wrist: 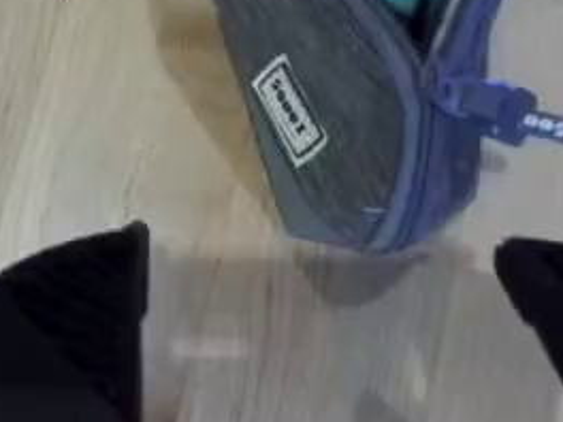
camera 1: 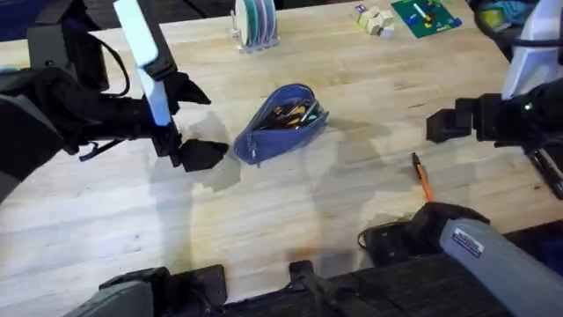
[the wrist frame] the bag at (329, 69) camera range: 10.4 in
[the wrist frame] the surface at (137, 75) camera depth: 12.9 in
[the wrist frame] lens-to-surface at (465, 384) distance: 12.3 in
